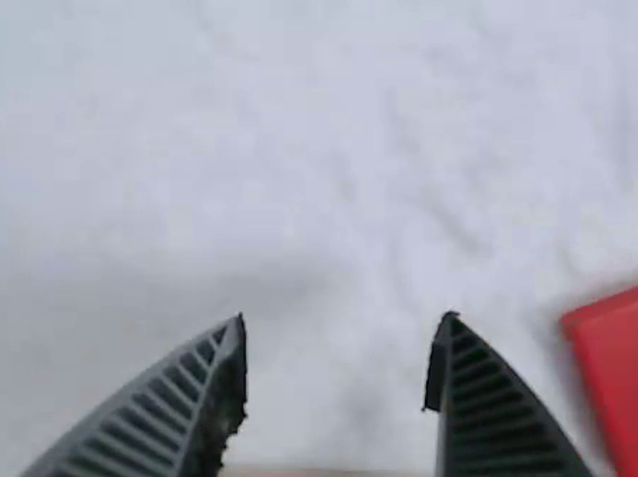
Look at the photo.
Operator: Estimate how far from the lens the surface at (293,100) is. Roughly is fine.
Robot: 14 cm, roughly.
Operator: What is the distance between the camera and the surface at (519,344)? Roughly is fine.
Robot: Maybe 17 cm.
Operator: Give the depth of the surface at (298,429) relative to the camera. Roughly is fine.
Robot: 17 cm.
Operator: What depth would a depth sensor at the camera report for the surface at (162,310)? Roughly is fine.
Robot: The camera is 16 cm from the surface at (162,310).
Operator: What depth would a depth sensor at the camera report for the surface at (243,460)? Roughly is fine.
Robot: Around 17 cm.
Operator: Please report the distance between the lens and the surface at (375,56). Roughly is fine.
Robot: Roughly 14 cm.
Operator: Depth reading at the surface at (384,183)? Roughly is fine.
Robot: That's 15 cm.
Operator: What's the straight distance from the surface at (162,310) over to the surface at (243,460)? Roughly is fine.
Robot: Around 5 cm, point to point.
